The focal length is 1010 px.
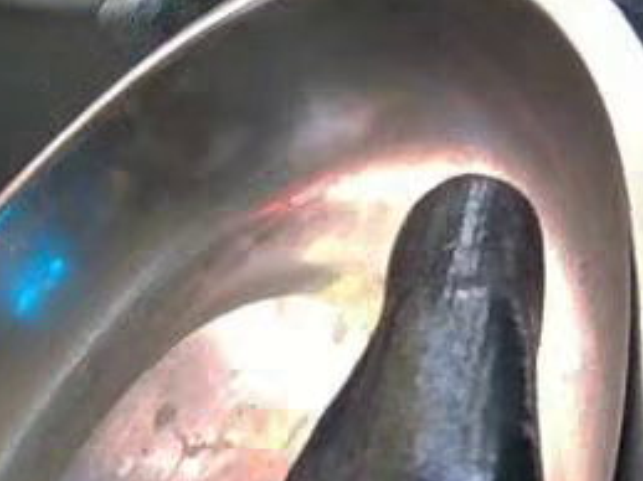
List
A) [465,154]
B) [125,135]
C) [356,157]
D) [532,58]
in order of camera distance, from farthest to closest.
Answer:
[125,135], [356,157], [465,154], [532,58]

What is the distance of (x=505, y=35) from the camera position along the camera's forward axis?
0.13 metres

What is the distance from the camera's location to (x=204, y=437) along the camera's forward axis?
17.4 centimetres

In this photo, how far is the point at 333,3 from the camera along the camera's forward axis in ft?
0.56

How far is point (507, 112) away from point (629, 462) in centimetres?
7.5

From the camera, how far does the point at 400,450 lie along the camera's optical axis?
0.06 meters

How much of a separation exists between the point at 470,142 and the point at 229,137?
0.07 metres

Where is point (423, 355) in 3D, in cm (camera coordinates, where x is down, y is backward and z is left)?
(0.8, -6.8, -0.7)

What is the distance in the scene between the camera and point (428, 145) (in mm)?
158

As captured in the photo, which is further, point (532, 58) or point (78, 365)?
point (78, 365)

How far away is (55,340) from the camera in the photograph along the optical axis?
0.723 ft

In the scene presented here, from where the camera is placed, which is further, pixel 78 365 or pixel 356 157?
pixel 78 365

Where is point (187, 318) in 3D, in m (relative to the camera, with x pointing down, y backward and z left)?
(0.015, -0.200, 0.026)

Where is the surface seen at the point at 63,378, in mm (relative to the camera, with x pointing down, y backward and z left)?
(29, -216, 54)

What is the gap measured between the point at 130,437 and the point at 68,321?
0.04 m

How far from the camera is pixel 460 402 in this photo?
63mm

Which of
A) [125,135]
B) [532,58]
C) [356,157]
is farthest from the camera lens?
[125,135]

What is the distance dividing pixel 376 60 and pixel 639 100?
0.07m

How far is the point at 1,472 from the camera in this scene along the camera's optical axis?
212 mm

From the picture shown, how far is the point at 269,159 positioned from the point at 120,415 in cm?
5.8

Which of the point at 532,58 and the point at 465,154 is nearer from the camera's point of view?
the point at 532,58

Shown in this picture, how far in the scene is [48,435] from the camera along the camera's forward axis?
0.21 meters

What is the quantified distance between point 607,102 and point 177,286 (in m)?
0.12
